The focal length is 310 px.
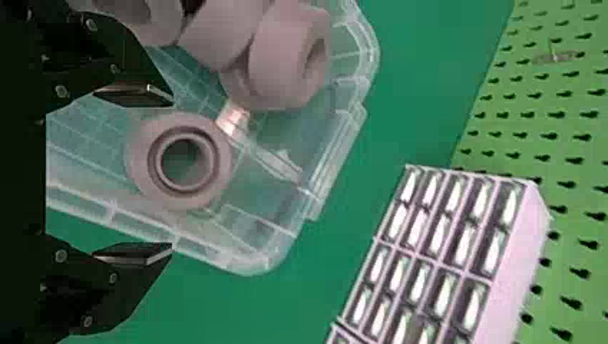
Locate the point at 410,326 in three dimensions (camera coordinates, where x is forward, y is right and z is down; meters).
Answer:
(0.469, 0.161, 0.231)

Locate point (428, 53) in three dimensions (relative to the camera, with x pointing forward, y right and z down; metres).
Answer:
(0.626, 0.249, -0.247)

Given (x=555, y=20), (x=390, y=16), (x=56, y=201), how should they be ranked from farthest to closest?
(x=555, y=20)
(x=390, y=16)
(x=56, y=201)

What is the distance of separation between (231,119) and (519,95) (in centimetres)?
66.1

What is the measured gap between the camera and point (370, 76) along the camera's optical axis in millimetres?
334

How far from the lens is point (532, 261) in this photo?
508 millimetres

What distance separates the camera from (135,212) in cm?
21.4

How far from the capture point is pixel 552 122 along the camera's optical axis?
0.617 meters

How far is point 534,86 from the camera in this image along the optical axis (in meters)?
0.678

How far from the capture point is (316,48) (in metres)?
0.318

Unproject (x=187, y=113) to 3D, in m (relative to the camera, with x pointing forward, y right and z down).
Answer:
(0.306, -0.117, -0.060)

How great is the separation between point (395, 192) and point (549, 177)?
28.7 cm

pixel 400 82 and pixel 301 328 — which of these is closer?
pixel 301 328

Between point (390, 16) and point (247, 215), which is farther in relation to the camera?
point (390, 16)

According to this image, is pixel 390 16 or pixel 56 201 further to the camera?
pixel 390 16

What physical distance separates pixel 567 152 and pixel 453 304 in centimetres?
38.3

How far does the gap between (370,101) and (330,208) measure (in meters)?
0.202

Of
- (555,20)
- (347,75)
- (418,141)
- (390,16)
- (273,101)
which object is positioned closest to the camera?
(273,101)

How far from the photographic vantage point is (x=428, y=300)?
0.473m

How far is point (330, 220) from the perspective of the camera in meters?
0.524

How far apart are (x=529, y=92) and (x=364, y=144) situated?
0.430 m

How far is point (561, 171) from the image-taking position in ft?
1.863

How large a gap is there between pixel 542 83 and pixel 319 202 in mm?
652
